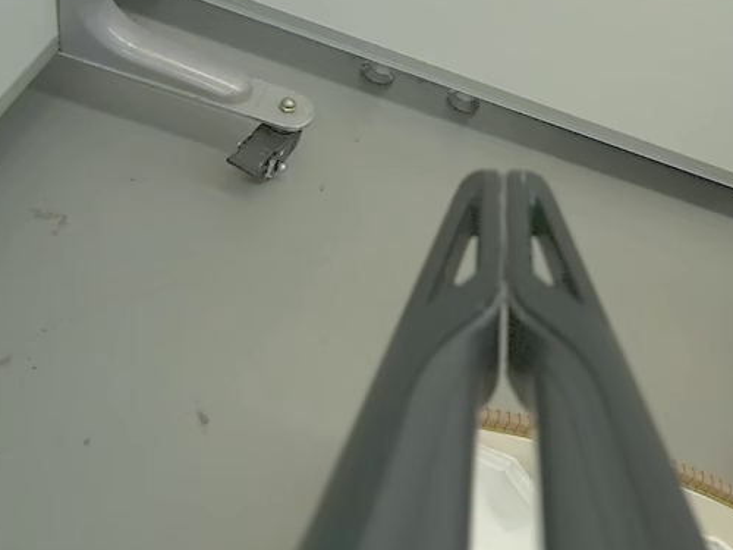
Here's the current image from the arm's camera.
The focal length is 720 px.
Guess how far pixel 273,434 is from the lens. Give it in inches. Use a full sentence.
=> Seen from the camera, pixel 273,434 lies at a depth of 21.8 in.
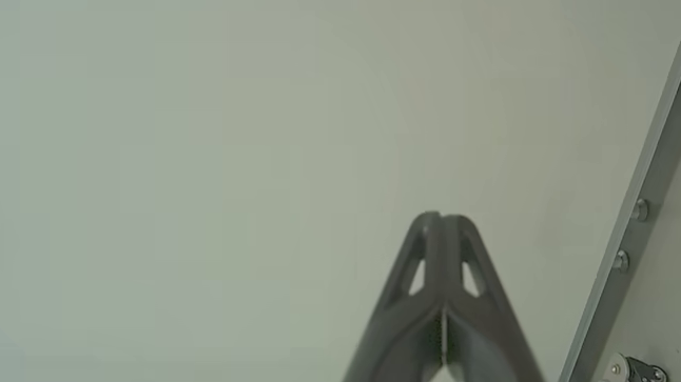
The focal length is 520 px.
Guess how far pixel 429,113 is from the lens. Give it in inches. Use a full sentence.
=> Seen from the camera, pixel 429,113 lies at a depth of 25.9 in.
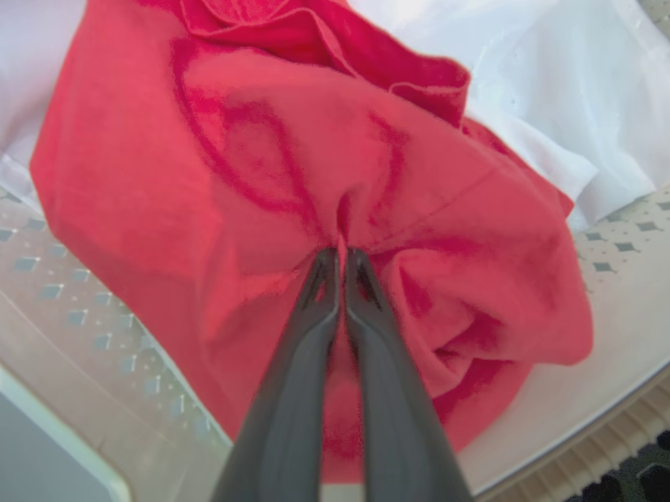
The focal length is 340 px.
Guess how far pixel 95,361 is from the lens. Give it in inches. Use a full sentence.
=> Seen from the camera, pixel 95,361 lies at a depth of 4.4 in.
